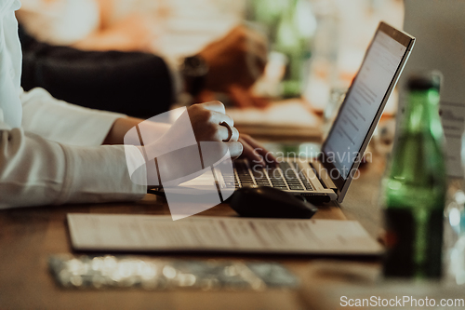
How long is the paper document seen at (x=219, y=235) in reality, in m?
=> Probably 0.292 meters.
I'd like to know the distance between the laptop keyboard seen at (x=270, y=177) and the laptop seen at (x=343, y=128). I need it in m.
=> That's roughly 0.125 meters.
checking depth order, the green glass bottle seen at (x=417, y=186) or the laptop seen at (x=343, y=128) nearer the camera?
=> The green glass bottle, by the look of it.
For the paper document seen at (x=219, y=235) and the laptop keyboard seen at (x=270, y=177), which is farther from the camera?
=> That would be the laptop keyboard.
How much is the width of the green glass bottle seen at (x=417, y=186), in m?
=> 0.054 meters, roughly.
